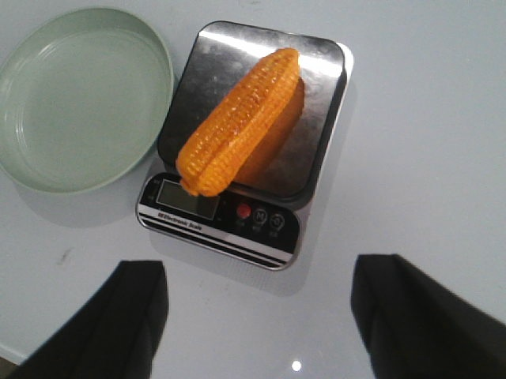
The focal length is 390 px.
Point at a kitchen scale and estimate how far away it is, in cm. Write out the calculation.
Pixel: (254, 223)
Edge pixels: (211, 248), (279, 31)
Size in pixels = √((279 - 211)² + (248 - 31)²) = 227 px
Actual size ≈ 19.8 cm
Depth = focal length × actual size / size in pixels = 390 × 19.8 / 227 = 34.0 cm
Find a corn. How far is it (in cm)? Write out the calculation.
Pixel: (218, 148)
Edge pixels: (188, 191), (290, 48)
Size in pixels = √((290 - 188)² + (191 - 48)²) = 176 px
Actual size ≈ 13.6 cm
Depth = focal length × actual size / size in pixels = 390 × 13.6 / 176 = 30.1 cm
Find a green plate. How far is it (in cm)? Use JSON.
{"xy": [87, 84], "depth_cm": 40.8}
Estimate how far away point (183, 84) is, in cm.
34.9
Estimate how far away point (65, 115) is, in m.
0.40
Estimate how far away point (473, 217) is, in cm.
31.1
